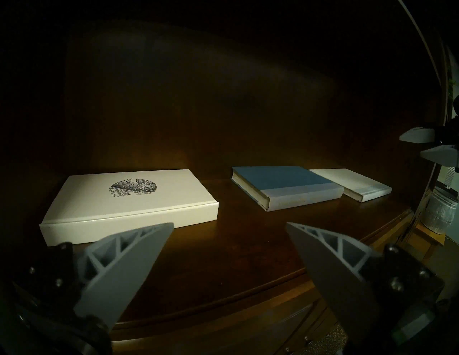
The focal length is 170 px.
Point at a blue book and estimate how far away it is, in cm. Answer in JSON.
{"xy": [278, 187], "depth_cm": 35.6}
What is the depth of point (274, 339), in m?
0.24
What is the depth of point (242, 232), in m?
0.26
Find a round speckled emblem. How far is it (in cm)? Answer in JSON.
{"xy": [129, 186], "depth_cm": 27.8}
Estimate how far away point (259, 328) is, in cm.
17.8
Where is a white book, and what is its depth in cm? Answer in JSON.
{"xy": [361, 187], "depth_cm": 46.2}
